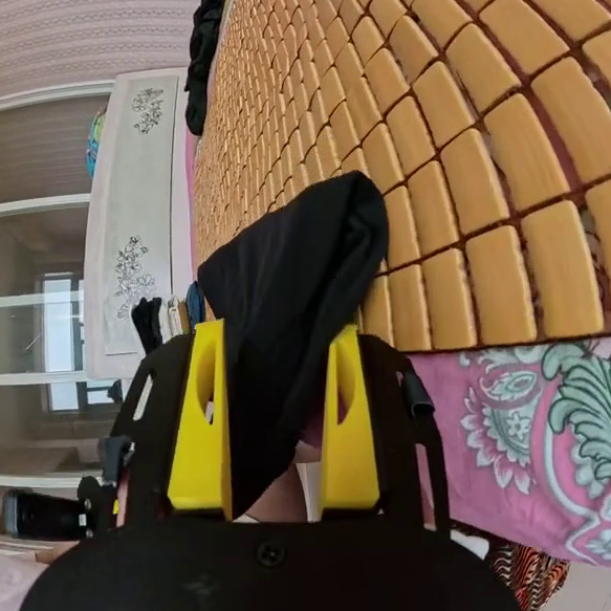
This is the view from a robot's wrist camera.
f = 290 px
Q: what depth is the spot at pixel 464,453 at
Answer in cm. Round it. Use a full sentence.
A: The spot at pixel 464,453 lies at roughly 10 centimeters from the camera.
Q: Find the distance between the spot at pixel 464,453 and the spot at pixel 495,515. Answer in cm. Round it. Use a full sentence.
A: From the spot at pixel 464,453 to the spot at pixel 495,515 it is 3 centimeters.
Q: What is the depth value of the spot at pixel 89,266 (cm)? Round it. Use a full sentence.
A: From where the picture was taken, the spot at pixel 89,266 is about 110 centimeters away.
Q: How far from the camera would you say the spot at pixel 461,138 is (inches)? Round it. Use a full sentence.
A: In this image, the depth of the spot at pixel 461,138 is roughly 4 inches.
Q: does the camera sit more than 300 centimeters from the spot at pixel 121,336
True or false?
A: false
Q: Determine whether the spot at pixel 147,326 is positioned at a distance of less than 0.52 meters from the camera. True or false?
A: false
